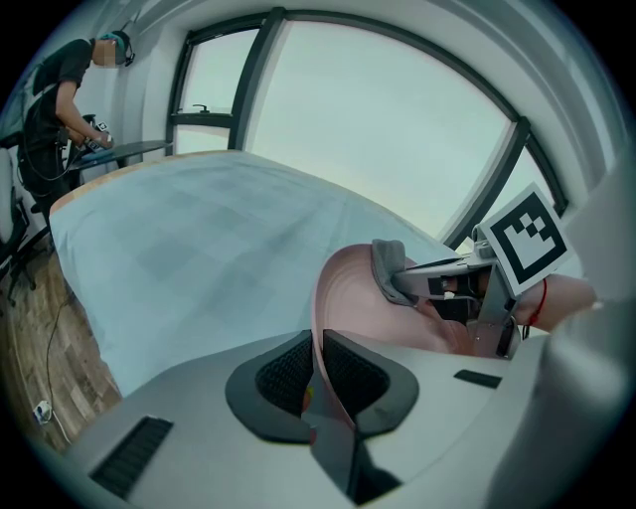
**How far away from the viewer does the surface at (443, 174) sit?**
Close to 69.1 centimeters.

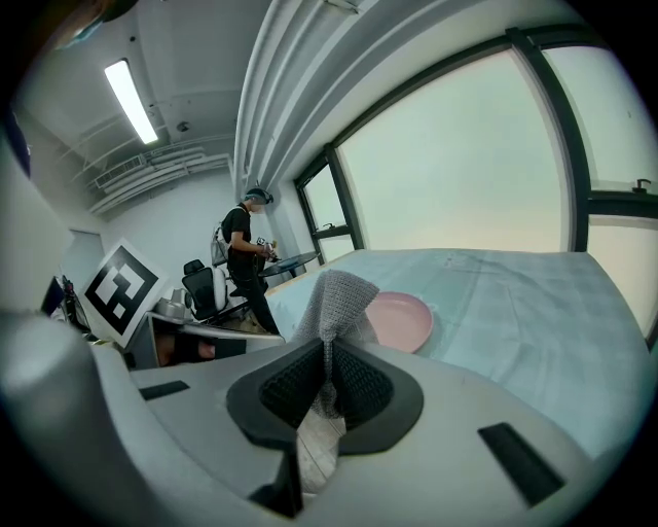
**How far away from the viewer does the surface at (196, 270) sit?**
Close to 212.2 centimeters.

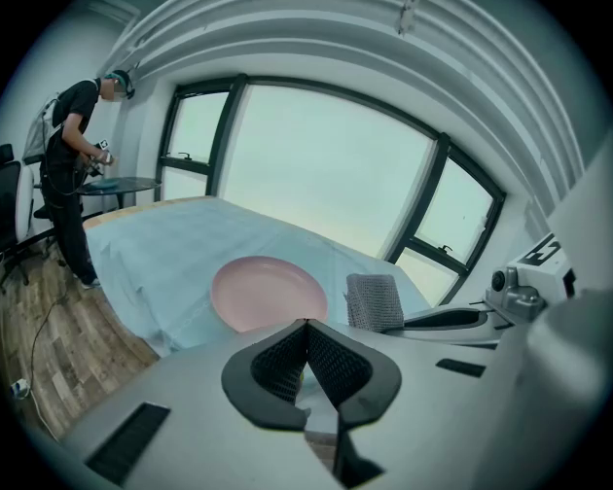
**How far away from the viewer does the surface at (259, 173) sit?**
Close to 111.5 centimeters.

